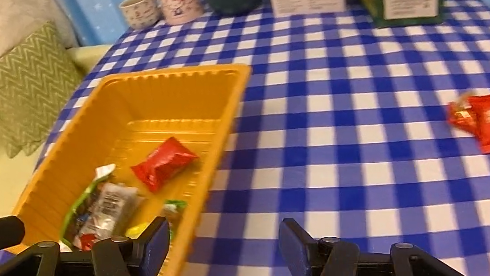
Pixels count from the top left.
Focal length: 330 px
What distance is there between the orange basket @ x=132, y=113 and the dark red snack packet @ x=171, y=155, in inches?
5.4 in

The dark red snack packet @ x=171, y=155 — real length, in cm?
6.0 cm

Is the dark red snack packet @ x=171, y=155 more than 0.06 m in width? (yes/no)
No

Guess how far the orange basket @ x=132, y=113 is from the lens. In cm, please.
45.9 cm

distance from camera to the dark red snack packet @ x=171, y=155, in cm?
35.7 cm

